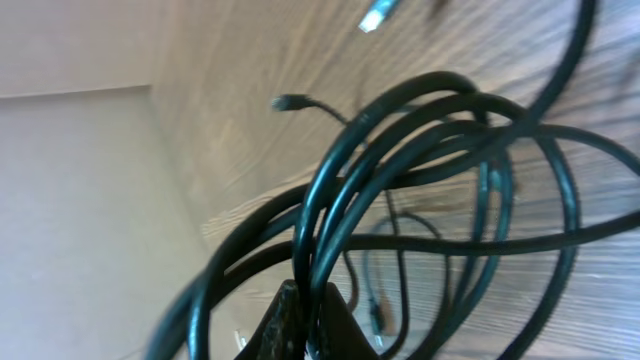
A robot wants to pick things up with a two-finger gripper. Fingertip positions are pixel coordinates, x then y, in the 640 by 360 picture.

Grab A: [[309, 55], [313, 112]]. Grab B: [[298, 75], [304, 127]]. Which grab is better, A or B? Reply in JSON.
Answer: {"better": "B", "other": "slips"}

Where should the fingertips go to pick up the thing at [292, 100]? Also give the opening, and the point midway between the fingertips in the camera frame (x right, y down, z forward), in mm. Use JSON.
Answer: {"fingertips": [[285, 69], [303, 133]], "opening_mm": 66, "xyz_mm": [-23, -77, 328]}

